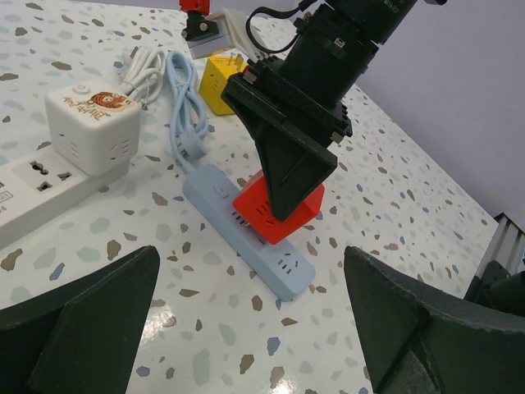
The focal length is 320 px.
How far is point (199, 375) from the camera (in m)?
0.261
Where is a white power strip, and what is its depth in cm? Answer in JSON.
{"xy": [41, 185], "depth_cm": 26.7}
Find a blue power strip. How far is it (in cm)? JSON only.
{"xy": [283, 267], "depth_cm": 33.1}
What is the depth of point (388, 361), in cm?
9.6
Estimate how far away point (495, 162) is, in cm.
66.8
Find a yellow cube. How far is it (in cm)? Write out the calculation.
Location: (217, 82)
Edges: (213, 112), (228, 55)
Apparent size = √((228 - 213)² + (112 - 55)²) = 59 px
Real size ≈ 8.5 cm
Depth = focal length · real size / apparent size = 320 · 8.5 / 59 = 46.1 cm
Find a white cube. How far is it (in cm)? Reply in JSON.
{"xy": [90, 123], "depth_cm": 24.8}
